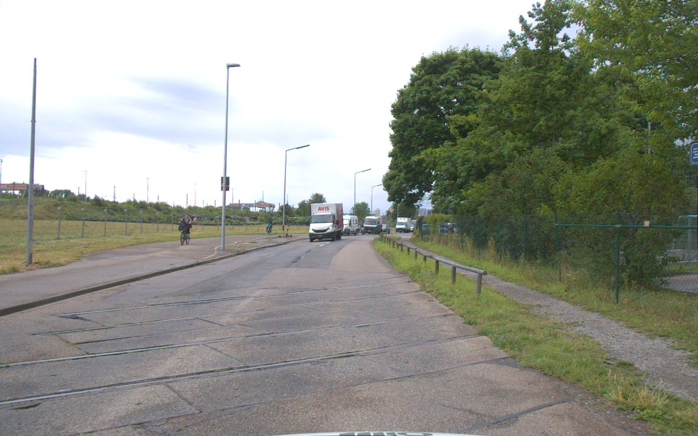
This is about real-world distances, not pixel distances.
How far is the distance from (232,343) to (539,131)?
2396 centimetres

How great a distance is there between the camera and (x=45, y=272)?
15302mm

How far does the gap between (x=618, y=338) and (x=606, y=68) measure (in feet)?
26.2

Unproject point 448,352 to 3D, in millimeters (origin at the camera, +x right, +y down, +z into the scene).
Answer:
(1114, 1564, 6944)

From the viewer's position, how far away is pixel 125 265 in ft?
59.9

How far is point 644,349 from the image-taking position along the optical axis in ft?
24.7

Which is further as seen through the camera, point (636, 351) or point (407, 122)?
point (407, 122)

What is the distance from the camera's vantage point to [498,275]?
57.2ft

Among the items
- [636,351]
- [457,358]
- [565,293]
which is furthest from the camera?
[565,293]

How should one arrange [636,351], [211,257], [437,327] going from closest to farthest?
[636,351] → [437,327] → [211,257]

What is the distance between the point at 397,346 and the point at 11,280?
1040 cm

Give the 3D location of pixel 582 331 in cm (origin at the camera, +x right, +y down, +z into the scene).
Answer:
(330, 161, 848)

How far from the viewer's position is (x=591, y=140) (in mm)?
22883

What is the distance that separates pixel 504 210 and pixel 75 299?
15597mm

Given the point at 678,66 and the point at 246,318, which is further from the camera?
the point at 678,66

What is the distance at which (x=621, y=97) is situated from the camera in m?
14.8

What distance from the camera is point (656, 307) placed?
10355 mm

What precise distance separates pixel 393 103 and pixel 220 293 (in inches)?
1345

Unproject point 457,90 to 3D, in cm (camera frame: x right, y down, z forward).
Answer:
(712, -821, 4069)

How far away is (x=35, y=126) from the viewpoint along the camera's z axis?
15926 mm

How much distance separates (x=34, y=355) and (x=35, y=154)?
11.0m

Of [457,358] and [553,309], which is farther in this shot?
[553,309]

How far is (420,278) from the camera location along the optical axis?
50.8 feet
